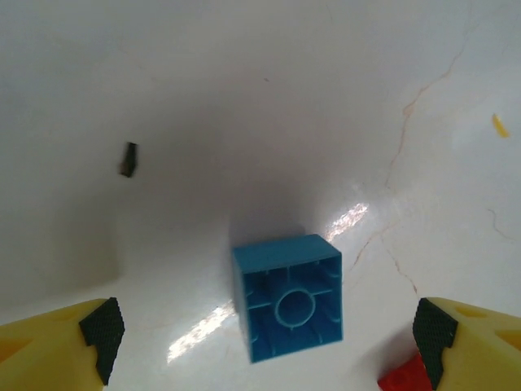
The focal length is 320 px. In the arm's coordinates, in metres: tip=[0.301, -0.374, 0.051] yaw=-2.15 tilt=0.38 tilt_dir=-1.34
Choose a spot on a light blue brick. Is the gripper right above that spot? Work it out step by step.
Light blue brick: pixel (289, 297)
Going straight down, the gripper lands at: (261, 304)
Gap right in the picture ≈ 0.010 m
Gap up in the picture ≈ -0.001 m
Picture right, in the arm's axes = (cos(yaw), sin(yaw)) = (cos(-2.15), sin(-2.15)) = (-0.547, -0.837)
Picture up, in the arm's axes = (-sin(yaw), cos(yaw)) = (0.837, -0.547)
Move = gap right · picture right + gap up · picture up = 0.010 · (-0.547, -0.837) + (-0.001) · (0.837, -0.547) = (-0.006, -0.008) m
Goal = tip + move = (0.301, -0.374) + (-0.006, -0.008) = (0.295, -0.382) m
Length of the move = √((-0.006)² + (-0.008)²) = 0.010 m
Lined up (within 0.02 m)? 0.010 < 0.02, so yes
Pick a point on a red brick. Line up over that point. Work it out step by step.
Red brick: pixel (400, 380)
Going straight down, the gripper lands at: (261, 304)
Gap right in the picture ≈ 0.066 m
Gap up in the picture ≈ -0.054 m
Picture right, in the arm's axes = (cos(yaw), sin(yaw)) = (cos(-2.15), sin(-2.15)) = (-0.547, -0.837)
Picture up, in the arm's axes = (-sin(yaw), cos(yaw)) = (0.837, -0.547)
Move = gap right · picture right + gap up · picture up = 0.066 · (-0.547, -0.837) + (-0.054) · (0.837, -0.547) = (-0.081, -0.026) m
Goal = tip + move = (0.301, -0.374) + (-0.081, -0.026) = (0.220, -0.400) m
Length of the move = √((-0.081)² + (-0.026)²) = 0.085 m
Lined up to begin with (within 0.02 m)? 0.085 ≥ 0.02, so no
